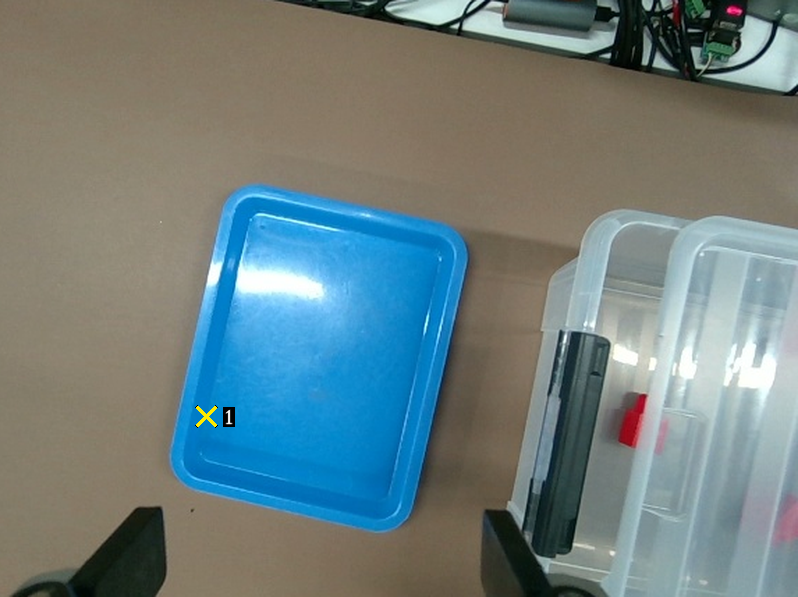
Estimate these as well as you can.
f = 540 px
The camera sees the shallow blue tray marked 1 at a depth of 60 cm.
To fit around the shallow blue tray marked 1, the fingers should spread 27 cm.
